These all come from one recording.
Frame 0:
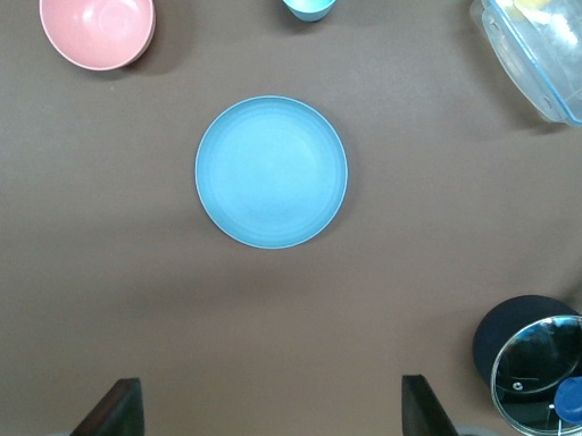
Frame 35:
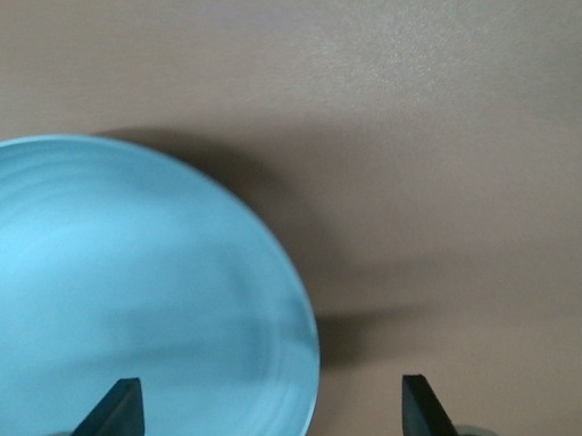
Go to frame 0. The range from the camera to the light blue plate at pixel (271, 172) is 59.2 cm.
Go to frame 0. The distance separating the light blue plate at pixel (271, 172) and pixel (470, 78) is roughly 28.3 cm.
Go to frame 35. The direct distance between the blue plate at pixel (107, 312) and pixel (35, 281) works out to 3.6 cm.
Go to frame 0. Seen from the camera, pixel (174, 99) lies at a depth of 58.5 cm.
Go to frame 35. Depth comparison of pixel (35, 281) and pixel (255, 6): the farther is pixel (35, 281).
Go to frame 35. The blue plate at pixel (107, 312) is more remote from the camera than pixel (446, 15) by 3.2 cm.
